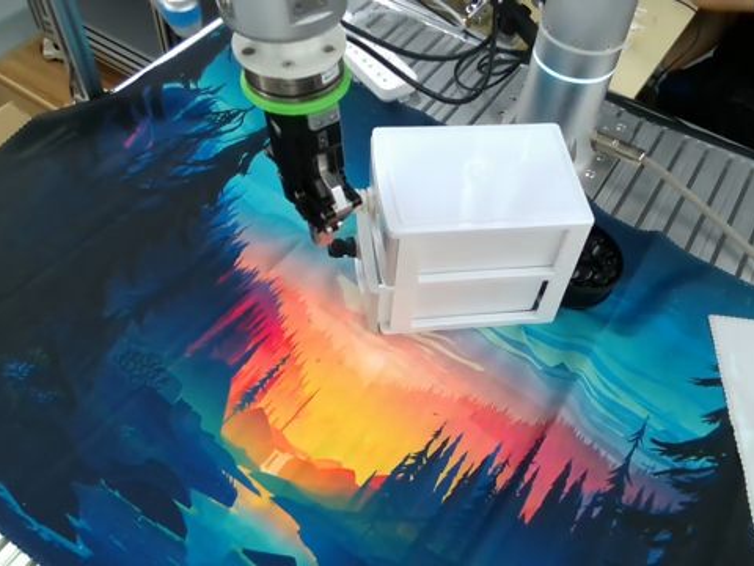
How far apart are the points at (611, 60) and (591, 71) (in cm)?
3.3
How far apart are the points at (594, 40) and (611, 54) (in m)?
0.04
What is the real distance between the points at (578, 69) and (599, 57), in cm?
3.2
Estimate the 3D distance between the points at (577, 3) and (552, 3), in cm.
4.8
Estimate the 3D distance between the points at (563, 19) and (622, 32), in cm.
8.5
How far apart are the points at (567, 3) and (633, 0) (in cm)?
8.5
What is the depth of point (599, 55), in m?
0.98
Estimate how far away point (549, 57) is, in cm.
101.1
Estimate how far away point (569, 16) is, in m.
0.95
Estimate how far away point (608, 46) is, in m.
0.98
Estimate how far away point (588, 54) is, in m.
0.98
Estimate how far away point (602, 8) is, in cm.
92.8
